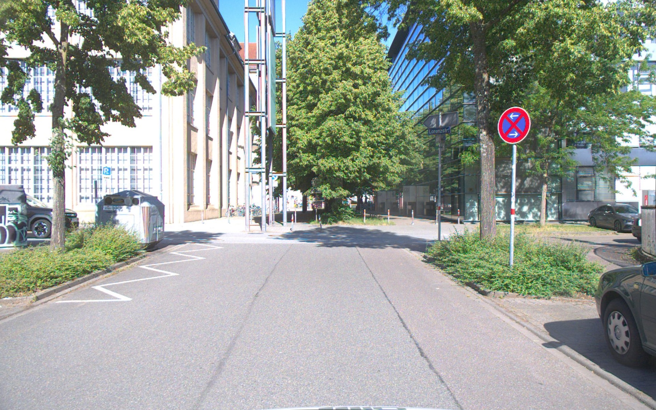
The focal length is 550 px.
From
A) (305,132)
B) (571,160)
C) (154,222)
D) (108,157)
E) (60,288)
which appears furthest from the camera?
(305,132)

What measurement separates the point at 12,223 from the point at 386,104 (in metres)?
22.8

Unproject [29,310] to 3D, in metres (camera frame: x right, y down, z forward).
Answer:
(-4.55, 1.55, 8.26)

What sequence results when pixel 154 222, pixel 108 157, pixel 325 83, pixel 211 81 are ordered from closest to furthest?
pixel 154 222, pixel 325 83, pixel 108 157, pixel 211 81

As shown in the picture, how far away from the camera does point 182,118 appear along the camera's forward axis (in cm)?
3525

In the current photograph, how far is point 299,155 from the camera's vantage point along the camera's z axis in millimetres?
33098

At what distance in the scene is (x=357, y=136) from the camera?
3159 centimetres

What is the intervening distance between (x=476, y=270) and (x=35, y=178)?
32.9 meters

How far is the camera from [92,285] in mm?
10478

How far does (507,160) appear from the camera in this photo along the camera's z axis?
115 feet

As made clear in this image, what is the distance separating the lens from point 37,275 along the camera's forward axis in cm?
932

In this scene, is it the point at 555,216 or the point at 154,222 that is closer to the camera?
the point at 154,222

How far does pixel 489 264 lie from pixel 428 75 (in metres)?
5.94

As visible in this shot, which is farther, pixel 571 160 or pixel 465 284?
pixel 571 160

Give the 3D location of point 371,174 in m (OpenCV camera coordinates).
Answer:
(2.59, -1.75, 36.95)

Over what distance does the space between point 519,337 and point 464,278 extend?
4053 mm

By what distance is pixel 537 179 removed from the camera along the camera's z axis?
1369 inches

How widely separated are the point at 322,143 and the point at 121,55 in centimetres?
2148

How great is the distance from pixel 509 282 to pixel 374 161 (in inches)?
1001

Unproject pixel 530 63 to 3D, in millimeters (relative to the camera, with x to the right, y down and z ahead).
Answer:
(4090, -2736, 11472)

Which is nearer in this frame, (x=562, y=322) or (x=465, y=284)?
(x=562, y=322)

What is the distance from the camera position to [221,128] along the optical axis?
53.7 meters

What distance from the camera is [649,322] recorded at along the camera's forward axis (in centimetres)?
484
